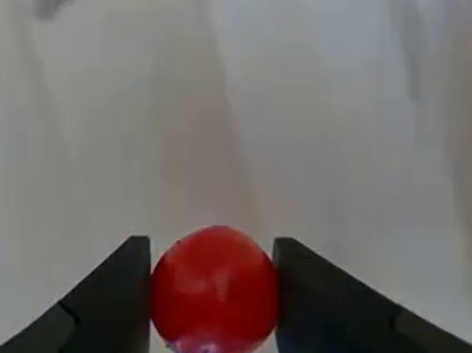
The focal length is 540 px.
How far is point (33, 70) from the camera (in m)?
0.13
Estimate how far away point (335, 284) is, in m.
0.08
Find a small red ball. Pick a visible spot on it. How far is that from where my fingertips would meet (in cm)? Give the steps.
Where the fingertips would meet: at (214, 259), depth ~ 10.9 cm
Small red ball: at (214, 282), depth ~ 8.9 cm
Ahead = object depth - fingertip depth = 8.9 - 10.9 = -2.0 cm
Right of the fingertips ~ -0.2 cm
Down from the fingertips ~ 0.0 cm
Distance = sqrt(ahead**2 + right**2 + down**2) = sqrt((-2.0)**2 + (-0.2)**2 + 0.0**2) = 2.0 cm
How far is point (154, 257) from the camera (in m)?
0.14
